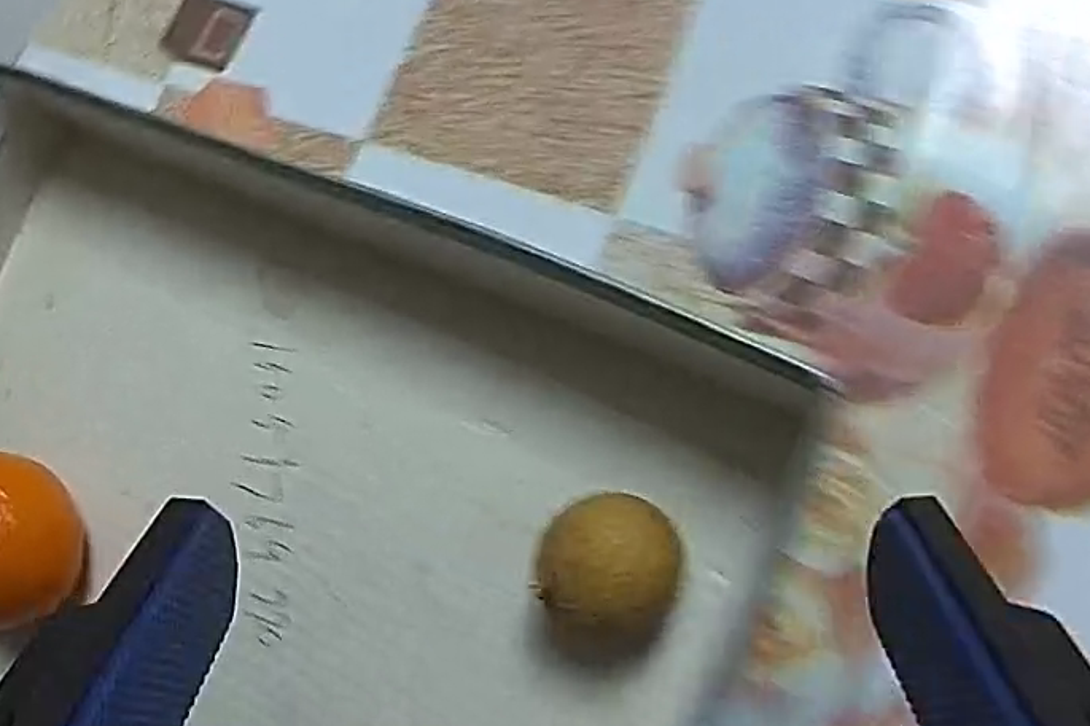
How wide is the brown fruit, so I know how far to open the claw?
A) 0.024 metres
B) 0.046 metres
A) 0.024 metres
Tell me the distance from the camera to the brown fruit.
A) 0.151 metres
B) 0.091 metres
A) 0.151 metres
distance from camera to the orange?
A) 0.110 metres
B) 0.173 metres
B) 0.173 metres
